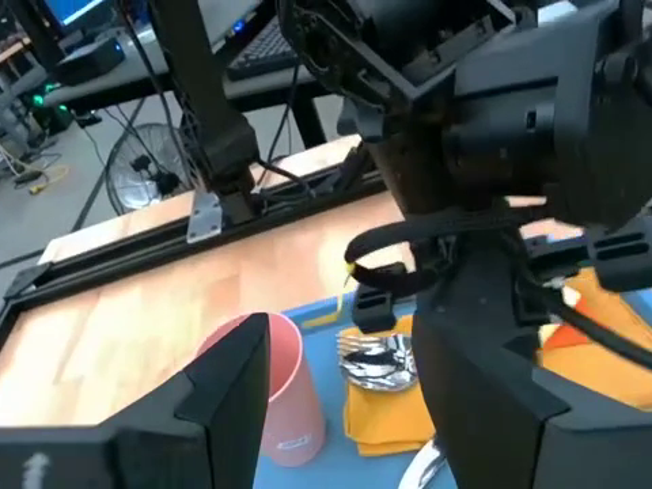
Pick whichever of the ribbed pink cup located at [295, 427] and the yellow napkin located at [389, 423] is closer to the fingertips.
The ribbed pink cup.
